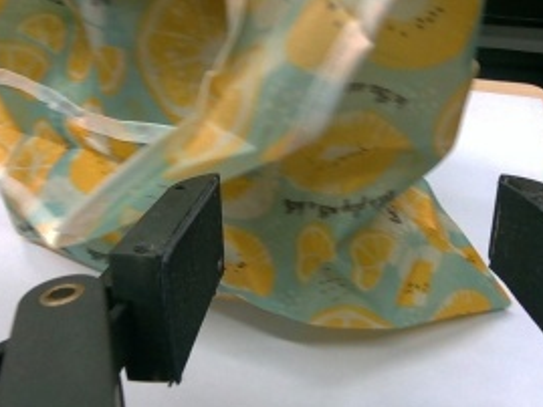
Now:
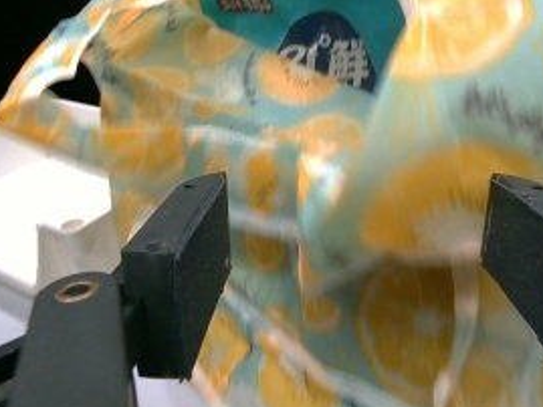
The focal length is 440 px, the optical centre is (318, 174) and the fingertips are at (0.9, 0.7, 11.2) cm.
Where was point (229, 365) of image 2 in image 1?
[45, 168]
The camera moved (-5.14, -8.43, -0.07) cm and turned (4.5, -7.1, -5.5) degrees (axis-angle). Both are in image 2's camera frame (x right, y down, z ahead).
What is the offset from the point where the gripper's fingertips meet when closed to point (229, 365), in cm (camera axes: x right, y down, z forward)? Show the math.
Match in image 1: (45, 168)
Lens distortion: small
With the camera's turn undone = (45, 168) rotated by (-4.5, 7.1, 5.5) degrees = (116, 180)
Disparity in y = 180 − 365 = -185 px
Pixels from centre = 180 − 174 = 6 px
Depth = (focal length × move down − pixels from centre × move ahead) / disparity = (440 × (-8.43) − 6 × (-0.07)) / (-185) = (-3709.2 − (-0.42)) / (-185) = -3708.78 / (-185) = 20.0 cm
Right of the camera = (x − centre x) × depth / focal length = (229 − 318) × 20.0 / 440 = -4.0 cm
Down from the camera = (y − centre y) × depth / focal length = (365 − 174) × 20.0 / 440 = 8.7 cm
From the fingertips = (right, down, depth) − fingertips = (-4.0, 8.7, 20.0) − (0.9, 0.7, 11.2) = (-4.9, 8.0, 8.8) cm
If I closed now, would that point be between the fingertips? no
